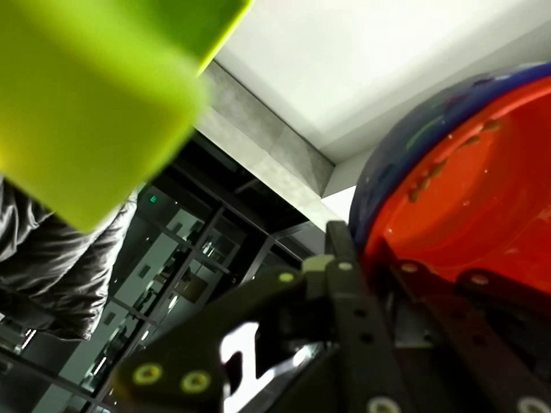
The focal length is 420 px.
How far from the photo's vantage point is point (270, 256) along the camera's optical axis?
5301 mm

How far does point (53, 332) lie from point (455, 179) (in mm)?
394

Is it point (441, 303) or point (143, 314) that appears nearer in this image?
point (441, 303)

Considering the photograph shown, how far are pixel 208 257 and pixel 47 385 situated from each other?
77.08 inches

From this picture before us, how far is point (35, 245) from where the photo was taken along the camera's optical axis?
0.343m

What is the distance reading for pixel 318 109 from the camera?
4.432 metres

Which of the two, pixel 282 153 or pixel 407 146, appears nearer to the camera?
pixel 407 146

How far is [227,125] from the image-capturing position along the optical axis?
14.637 feet

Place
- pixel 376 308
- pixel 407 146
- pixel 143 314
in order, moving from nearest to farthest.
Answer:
pixel 376 308 → pixel 407 146 → pixel 143 314

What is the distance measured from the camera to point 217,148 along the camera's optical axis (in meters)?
4.769

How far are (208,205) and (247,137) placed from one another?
98.7 cm

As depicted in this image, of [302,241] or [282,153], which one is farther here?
[302,241]

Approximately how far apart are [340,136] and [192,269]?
2.207 meters

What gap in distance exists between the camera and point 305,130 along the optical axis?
4.805m

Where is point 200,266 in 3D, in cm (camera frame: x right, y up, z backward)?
(-85.0, -67.5, -474.5)

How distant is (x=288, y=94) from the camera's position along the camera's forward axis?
4455mm

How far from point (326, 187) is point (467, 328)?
4644 millimetres

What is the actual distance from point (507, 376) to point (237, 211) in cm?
484.0

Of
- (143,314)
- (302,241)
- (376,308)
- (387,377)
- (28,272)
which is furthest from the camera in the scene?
(302,241)

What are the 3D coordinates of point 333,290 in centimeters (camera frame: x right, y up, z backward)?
(1.6, -2.2, -11.2)

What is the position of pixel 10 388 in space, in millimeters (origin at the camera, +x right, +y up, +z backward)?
(-2480, -1703, -3966)

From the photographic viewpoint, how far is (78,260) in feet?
1.225

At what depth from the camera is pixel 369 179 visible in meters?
0.145
